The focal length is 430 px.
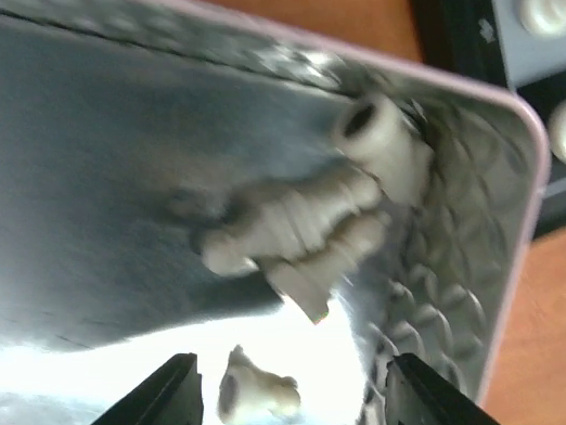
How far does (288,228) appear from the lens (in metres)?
0.10

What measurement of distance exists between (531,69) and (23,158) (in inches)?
5.22

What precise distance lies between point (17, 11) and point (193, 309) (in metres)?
0.08

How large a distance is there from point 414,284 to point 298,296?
0.04 metres

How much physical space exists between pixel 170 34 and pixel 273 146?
0.131 feet

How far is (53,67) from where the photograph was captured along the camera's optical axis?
10.3cm

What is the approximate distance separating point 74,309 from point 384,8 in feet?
0.39

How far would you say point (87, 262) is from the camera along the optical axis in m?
0.11

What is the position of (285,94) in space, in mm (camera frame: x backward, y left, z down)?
(-114, -1, -31)

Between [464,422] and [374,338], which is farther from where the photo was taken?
[374,338]

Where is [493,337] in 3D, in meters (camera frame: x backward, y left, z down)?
(-0.085, -0.043, 0.026)

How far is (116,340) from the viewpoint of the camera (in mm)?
117

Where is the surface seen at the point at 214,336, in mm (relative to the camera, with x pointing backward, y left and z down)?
(-122, 20, 36)

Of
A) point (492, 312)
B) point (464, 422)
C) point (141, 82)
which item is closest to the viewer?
point (464, 422)

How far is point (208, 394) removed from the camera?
0.12 m

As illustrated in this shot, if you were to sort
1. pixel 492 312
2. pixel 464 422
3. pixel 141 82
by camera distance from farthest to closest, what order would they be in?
pixel 141 82
pixel 492 312
pixel 464 422

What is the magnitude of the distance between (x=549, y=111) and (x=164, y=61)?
4.08 inches

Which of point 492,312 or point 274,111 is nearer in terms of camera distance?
point 492,312

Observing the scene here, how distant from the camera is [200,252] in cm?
11.7

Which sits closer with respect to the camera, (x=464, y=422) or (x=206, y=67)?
(x=464, y=422)

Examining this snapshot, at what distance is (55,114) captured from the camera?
105 mm

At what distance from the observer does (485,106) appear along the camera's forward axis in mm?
86

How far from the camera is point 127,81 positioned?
0.11 metres
